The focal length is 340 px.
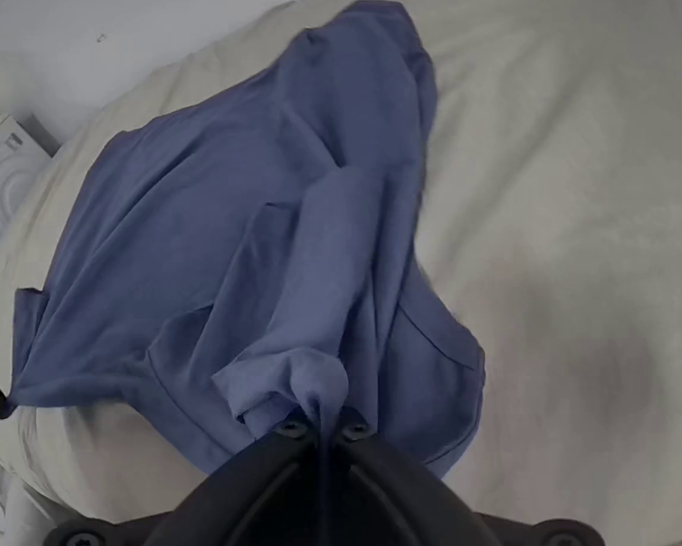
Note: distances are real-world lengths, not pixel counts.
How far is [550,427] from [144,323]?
26.8 centimetres

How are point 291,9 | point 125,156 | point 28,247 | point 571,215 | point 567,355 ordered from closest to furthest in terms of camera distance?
point 567,355 → point 571,215 → point 125,156 → point 28,247 → point 291,9

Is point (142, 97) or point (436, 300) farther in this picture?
point (142, 97)

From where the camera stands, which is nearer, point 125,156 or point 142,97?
point 125,156

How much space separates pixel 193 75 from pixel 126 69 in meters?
0.698

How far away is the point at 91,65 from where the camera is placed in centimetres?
92.2

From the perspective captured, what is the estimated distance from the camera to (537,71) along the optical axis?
233mm

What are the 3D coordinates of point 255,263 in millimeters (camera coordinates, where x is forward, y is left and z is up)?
(215, 55, 6)

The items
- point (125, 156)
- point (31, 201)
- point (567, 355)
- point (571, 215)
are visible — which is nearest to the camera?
point (567, 355)

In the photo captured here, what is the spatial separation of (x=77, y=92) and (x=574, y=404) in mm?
1721

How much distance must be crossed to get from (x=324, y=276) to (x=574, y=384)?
0.133 meters

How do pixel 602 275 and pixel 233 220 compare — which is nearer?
pixel 602 275

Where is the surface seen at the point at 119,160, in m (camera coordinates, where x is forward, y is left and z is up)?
(0.418, 0.332, 0.169)

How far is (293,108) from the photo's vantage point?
0.871ft

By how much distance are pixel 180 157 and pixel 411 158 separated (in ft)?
0.820

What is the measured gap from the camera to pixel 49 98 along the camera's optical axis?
100.3cm

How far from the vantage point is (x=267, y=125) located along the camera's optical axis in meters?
0.284

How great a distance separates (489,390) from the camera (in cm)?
14.4

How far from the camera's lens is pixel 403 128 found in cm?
22.8

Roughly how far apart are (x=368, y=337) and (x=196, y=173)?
0.234m

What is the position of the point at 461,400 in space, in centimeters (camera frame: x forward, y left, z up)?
(14.2, -5.5, -5.8)

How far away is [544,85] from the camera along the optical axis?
0.729 feet

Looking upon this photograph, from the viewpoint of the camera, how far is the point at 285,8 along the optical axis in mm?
713
